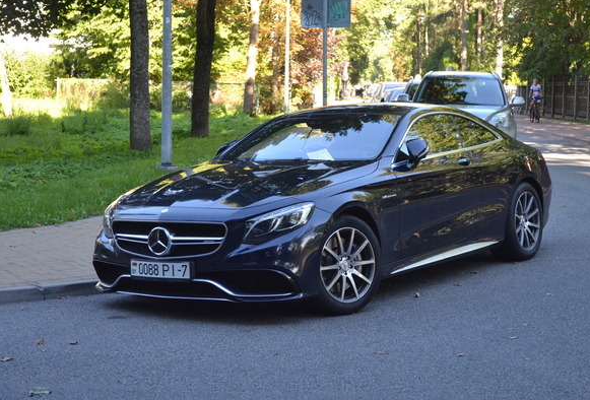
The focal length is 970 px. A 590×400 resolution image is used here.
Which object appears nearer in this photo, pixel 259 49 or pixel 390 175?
pixel 390 175

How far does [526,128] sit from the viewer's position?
1457 inches

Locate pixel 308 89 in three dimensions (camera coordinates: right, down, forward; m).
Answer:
(0.72, -6.04, 53.30)

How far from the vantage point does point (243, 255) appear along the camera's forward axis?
20.3 feet

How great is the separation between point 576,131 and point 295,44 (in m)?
20.2

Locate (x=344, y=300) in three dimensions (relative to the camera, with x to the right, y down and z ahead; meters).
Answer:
(0.34, 0.68, 6.61)

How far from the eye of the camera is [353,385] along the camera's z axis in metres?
4.92

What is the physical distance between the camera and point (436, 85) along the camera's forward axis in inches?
734

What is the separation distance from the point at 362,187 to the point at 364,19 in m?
67.2

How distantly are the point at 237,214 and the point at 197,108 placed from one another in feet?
67.1

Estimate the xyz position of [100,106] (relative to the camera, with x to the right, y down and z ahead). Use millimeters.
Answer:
(-9797, -4720, 48805)

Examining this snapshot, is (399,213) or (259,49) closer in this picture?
(399,213)

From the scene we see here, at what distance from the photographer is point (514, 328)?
6.17 m

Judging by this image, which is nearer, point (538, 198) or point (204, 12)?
point (538, 198)

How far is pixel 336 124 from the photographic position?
7789 millimetres

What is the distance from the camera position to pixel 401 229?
712 centimetres

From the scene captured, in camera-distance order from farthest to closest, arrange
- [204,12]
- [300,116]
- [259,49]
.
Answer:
[259,49], [204,12], [300,116]

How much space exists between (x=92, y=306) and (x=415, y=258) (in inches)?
95.6

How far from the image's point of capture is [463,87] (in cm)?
1822

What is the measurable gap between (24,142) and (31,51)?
3525cm

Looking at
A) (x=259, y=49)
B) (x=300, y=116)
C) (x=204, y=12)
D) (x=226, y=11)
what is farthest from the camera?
(x=259, y=49)

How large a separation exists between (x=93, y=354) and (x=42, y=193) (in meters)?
8.14

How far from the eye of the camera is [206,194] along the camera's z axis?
6649mm
